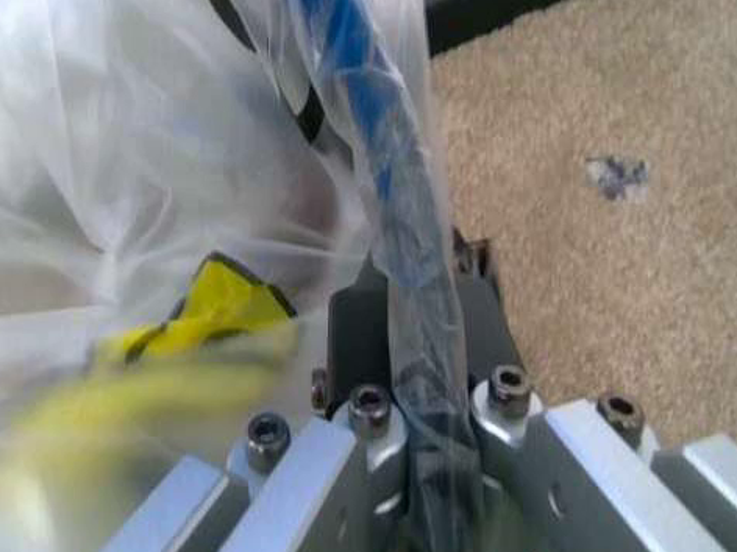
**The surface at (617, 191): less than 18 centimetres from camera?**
no

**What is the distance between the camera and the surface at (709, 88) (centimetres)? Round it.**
Around 40 centimetres.

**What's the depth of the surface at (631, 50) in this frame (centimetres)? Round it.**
The depth is 43 centimetres.

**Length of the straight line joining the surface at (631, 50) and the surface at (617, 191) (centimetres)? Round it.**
Around 11 centimetres.

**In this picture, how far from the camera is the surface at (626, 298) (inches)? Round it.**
Maybe 14 inches.

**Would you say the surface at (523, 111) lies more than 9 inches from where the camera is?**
yes

